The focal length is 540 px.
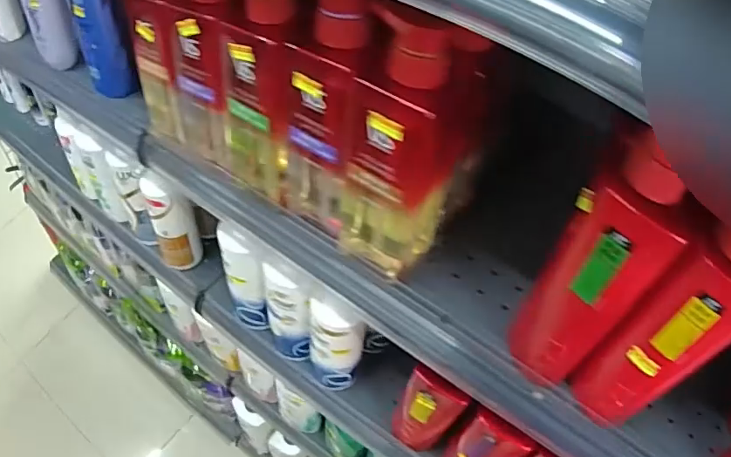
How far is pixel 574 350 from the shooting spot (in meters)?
0.340

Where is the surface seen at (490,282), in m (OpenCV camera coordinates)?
(0.107, 0.045, 0.446)

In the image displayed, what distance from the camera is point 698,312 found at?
25.0cm

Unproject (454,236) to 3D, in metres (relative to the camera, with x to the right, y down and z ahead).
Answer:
(0.079, 0.006, 0.473)

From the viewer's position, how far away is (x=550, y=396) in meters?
0.378

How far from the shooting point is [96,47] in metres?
0.515

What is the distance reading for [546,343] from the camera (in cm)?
36.5

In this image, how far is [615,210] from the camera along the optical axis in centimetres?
26.4

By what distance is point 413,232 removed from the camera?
0.417 meters

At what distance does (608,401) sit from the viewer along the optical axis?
1.148 ft

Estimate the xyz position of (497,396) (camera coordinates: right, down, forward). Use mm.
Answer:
(108, 133, 407)

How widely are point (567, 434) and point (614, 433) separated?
3.9cm

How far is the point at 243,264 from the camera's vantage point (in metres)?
0.644
